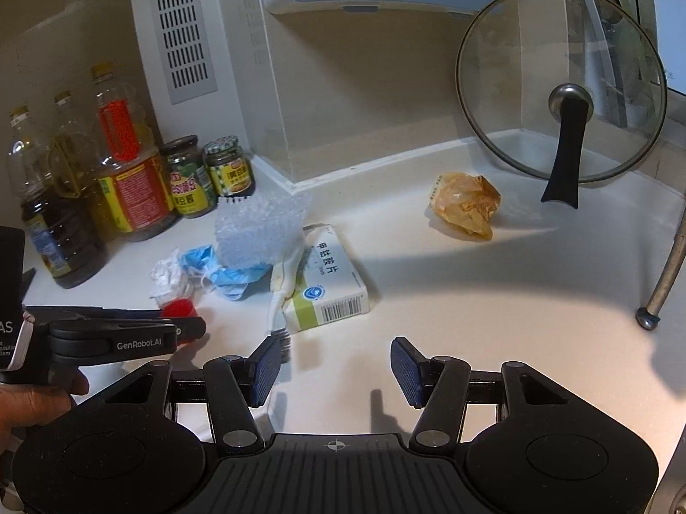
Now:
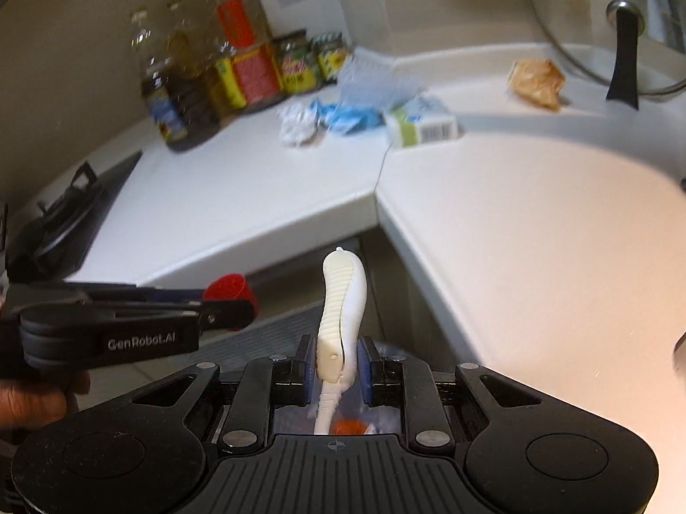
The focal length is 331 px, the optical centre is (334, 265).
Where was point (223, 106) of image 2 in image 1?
[109, 228]
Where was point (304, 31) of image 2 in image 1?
[195, 139]
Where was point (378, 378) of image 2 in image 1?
on the gripper
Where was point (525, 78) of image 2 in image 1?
[452, 201]
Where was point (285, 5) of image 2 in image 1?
[178, 102]
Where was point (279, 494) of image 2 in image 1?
on the gripper
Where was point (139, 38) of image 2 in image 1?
[17, 150]
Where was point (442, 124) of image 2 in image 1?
[349, 300]
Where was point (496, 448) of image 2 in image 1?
on the gripper
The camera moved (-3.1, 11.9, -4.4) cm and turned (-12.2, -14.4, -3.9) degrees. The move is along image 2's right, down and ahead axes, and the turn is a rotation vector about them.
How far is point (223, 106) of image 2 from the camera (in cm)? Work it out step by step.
Same point in image 1: (109, 228)
Lens distortion: too large to triangulate
Estimated depth ≈ 57.6 cm
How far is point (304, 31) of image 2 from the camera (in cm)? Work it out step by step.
Same point in image 1: (195, 139)
Lens distortion: too large to triangulate
Estimated depth ≈ 47.9 cm
